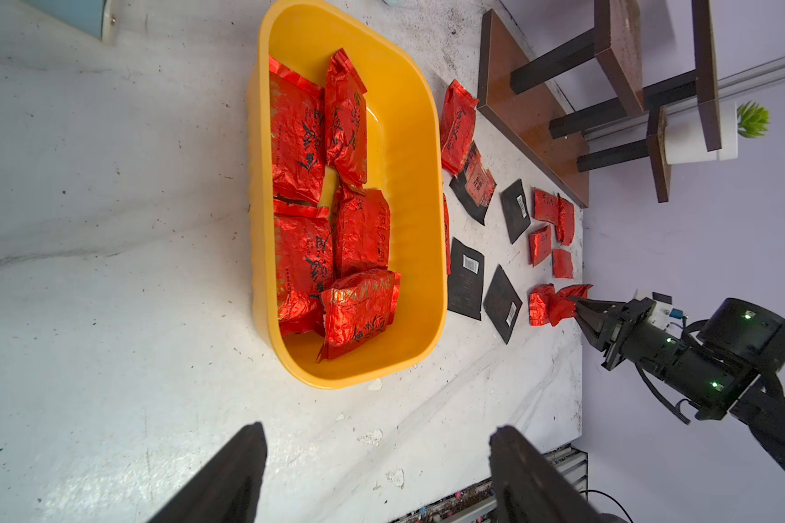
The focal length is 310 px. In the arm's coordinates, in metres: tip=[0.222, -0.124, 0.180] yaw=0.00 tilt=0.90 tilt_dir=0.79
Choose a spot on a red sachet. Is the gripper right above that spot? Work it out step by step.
Red sachet: at (297, 95)
Where the gripper would land: (227, 368)
Gap right in the picture ≈ 0.030 m
Gap up in the picture ≈ 0.190 m
Picture right, in the arm's axes = (cos(yaw), sin(yaw)) = (cos(0.00), sin(0.00)) = (1.000, 0.000)
Picture up, in the arm's axes = (-sin(yaw), cos(yaw)) = (0.000, 1.000)
Move = gap right · picture right + gap up · picture up = 0.030 · (1.000, 0.000) + 0.190 · (0.000, 1.000) = (0.030, 0.190) m
Goal = tip + move = (0.222, -0.124) + (0.030, 0.190) = (0.252, 0.066) m
Length of the move = √(0.030² + 0.190²) = 0.192 m
Lined up (within 0.02 m)? 0.192 ≥ 0.02, so no
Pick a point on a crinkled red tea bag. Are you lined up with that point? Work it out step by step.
Crinkled red tea bag: at (458, 114)
Where the gripper would land: (227, 368)
Gap right in the picture ≈ 0.226 m
Gap up in the picture ≈ 0.251 m
Picture right, in the arm's axes = (cos(yaw), sin(yaw)) = (cos(0.00), sin(0.00)) = (1.000, 0.000)
Picture up, in the arm's axes = (-sin(yaw), cos(yaw)) = (0.000, 1.000)
Move = gap right · picture right + gap up · picture up = 0.226 · (1.000, 0.000) + 0.251 · (0.000, 1.000) = (0.226, 0.251) m
Goal = tip + move = (0.222, -0.124) + (0.226, 0.251) = (0.448, 0.127) m
Length of the move = √(0.226² + 0.251²) = 0.338 m
Lined up (within 0.02 m)? 0.338 ≥ 0.02, so no
